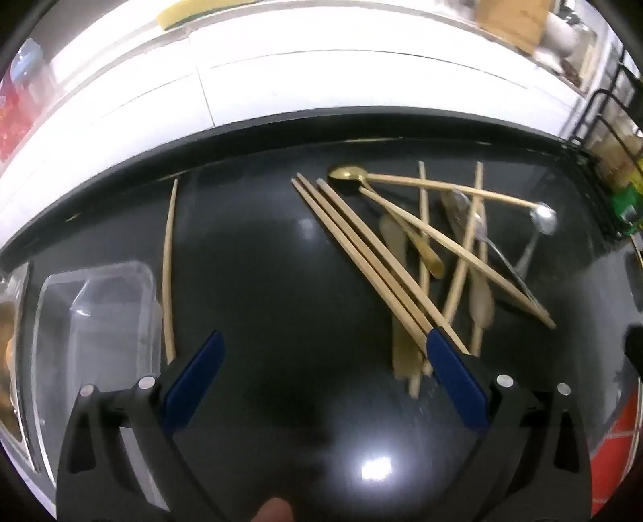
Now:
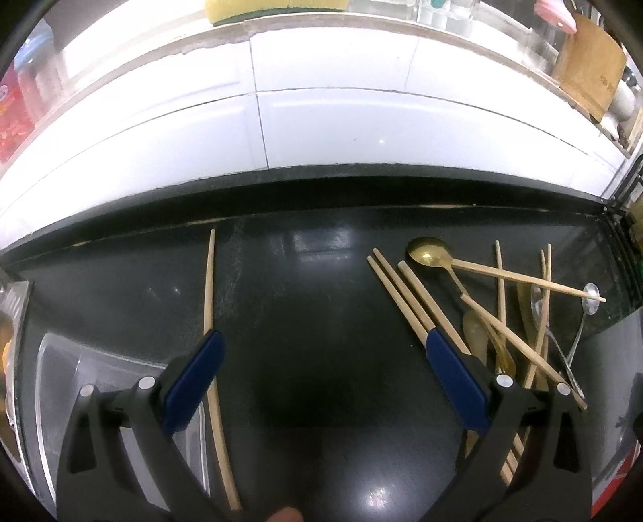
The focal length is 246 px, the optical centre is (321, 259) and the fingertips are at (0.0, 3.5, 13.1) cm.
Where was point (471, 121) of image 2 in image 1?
[378, 64]
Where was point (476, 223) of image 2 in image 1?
[402, 152]
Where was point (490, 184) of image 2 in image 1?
[410, 116]
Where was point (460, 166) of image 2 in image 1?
[378, 104]
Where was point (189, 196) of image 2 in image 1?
[156, 158]
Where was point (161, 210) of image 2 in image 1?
[137, 172]
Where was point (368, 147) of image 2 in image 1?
[288, 98]
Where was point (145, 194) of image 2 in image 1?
[124, 163]
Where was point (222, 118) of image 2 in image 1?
[176, 94]
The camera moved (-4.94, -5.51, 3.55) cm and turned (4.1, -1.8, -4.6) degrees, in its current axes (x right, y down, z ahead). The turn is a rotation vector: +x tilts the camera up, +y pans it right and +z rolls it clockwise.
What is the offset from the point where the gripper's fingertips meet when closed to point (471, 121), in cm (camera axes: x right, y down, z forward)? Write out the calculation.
In image 1: (378, 64)
Lens distortion: too large to triangulate
Depth by eye ≈ 14.1 cm
Right of the camera ≈ 11.5 cm
Down from the camera ≈ -10.7 cm
From the fingertips = (right, down, depth) - fingertips = (11.5, -10.7, 14.1) - (0.0, 3.5, 13.1) = (11.5, -14.2, 1.0) cm
Between the fingers? no
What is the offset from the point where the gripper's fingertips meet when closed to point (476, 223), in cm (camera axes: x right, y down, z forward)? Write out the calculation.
In image 1: (402, 152)
Lens distortion: too large to triangulate
Depth by eye ≈ 20.7 cm
Right of the camera ≈ 15.4 cm
Down from the camera ≈ -3.6 cm
From the fingertips = (right, down, depth) - fingertips = (15.4, -3.6, 20.7) - (0.0, 3.5, 13.1) = (15.4, -7.1, 7.6) cm
Between the fingers? no
